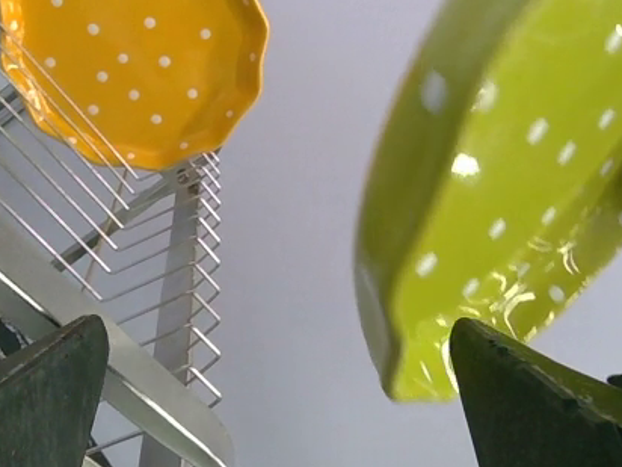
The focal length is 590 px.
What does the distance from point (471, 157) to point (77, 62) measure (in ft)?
1.292

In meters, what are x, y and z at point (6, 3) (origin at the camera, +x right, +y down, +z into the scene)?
(-0.213, -0.160, 0.408)

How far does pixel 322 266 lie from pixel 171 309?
0.392 meters

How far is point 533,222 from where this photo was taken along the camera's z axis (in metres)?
0.200

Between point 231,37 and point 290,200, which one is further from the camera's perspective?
point 290,200

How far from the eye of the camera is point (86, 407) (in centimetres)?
13.3

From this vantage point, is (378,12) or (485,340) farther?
(378,12)

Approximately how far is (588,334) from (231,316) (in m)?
0.439

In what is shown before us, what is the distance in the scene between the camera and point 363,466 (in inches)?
29.86

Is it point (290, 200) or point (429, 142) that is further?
point (290, 200)

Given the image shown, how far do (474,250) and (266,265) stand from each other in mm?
580

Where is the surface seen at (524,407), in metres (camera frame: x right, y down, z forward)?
(0.040, 0.032, 0.109)

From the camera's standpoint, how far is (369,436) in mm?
753

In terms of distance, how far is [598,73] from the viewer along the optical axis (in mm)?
164

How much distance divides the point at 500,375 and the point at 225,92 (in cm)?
39.6

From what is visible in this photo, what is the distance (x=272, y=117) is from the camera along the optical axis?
724 mm

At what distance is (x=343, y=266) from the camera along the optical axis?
28.89 inches

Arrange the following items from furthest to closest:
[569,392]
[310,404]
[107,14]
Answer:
[310,404] → [107,14] → [569,392]

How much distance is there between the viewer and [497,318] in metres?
0.224

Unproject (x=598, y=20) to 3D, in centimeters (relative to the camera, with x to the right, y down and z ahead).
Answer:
(6.9, -5.1, 14.5)

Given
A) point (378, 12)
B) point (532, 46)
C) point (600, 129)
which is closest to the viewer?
point (532, 46)

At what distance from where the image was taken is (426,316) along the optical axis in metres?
0.163

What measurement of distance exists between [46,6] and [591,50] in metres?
0.397
